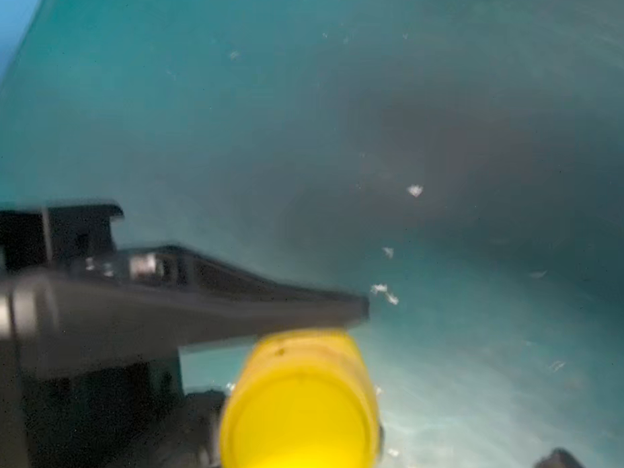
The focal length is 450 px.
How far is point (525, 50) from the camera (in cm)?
26.8
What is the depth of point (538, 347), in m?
0.234
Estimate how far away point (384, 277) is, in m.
0.274
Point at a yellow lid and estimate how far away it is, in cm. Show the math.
Pixel: (299, 423)
Edges: (220, 438), (376, 420)
Size in pixels = √((376 - 220)² + (438 - 420)²) = 157 px
True size ≈ 3.1 cm
Depth = focal length · true size / size in pixels = 450 · 3.1 / 157 = 8.9 cm
